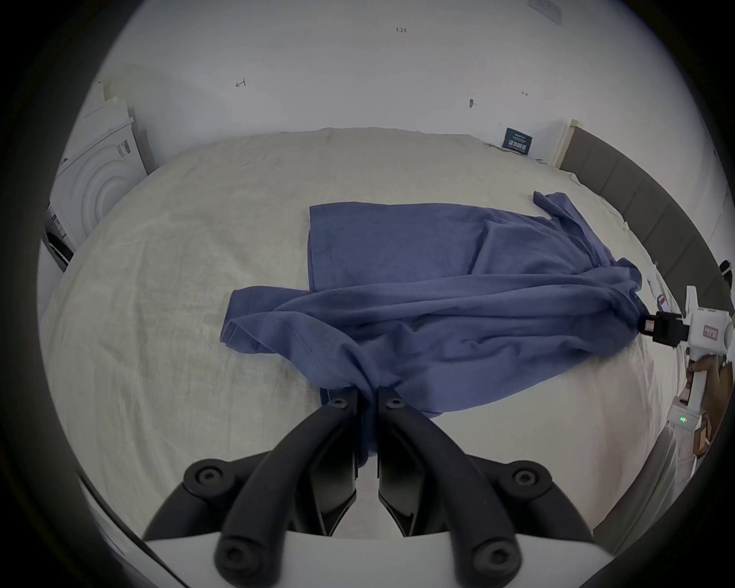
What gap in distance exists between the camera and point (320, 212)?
26.1 centimetres

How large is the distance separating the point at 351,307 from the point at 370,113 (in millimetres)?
931

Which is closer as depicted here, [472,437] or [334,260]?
[472,437]

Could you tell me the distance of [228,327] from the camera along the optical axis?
6.00 inches

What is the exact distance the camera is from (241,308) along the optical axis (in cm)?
17.2

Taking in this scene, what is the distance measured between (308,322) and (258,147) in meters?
0.648

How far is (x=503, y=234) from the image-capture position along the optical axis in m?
0.247

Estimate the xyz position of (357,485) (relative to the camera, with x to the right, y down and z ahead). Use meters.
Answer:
(-0.007, 0.127, 0.108)

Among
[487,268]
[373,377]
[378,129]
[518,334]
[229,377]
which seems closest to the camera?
[373,377]

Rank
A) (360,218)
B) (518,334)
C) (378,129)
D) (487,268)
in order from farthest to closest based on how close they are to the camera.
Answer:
(378,129) → (360,218) → (487,268) → (518,334)

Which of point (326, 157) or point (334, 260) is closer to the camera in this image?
point (334, 260)

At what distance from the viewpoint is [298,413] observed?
5.37 inches

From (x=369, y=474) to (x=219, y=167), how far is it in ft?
2.149

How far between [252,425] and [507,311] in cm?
23.0

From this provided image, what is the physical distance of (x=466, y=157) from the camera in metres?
0.489

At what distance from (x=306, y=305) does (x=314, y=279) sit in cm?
4.1

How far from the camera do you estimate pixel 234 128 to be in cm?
66.1

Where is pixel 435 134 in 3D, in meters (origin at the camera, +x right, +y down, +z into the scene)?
(0.281, -0.674, 0.722)

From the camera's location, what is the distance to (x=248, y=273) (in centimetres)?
20.6

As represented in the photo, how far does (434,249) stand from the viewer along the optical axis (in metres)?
0.232

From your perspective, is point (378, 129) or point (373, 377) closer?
point (373, 377)

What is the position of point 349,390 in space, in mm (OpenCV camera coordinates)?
(-10, 50, 106)

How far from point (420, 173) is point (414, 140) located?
1.031 ft
